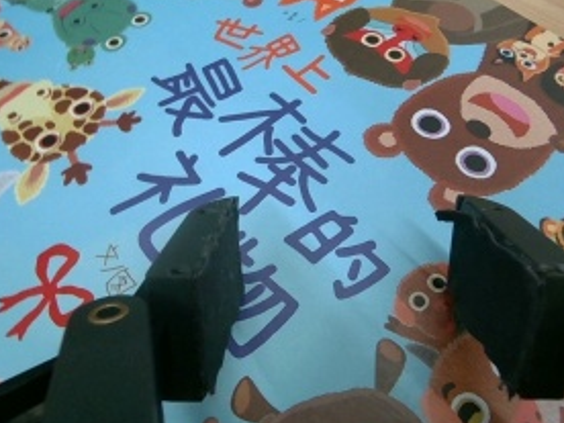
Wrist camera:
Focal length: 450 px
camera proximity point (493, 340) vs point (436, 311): point (493, 340)
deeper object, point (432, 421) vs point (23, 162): point (23, 162)
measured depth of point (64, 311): 0.11 meters
